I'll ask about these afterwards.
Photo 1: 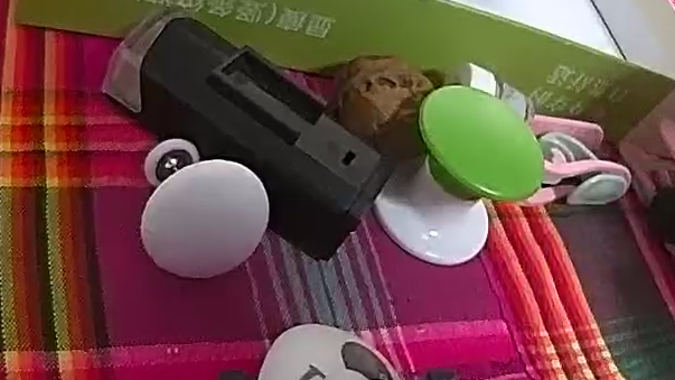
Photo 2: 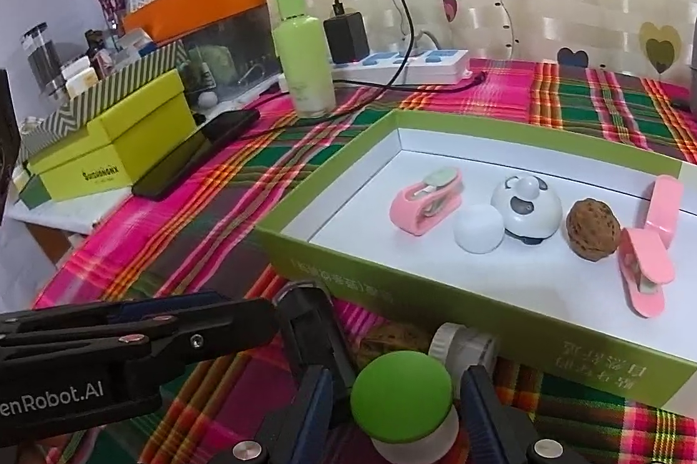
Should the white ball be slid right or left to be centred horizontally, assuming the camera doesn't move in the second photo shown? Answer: left
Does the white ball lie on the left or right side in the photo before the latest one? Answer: left
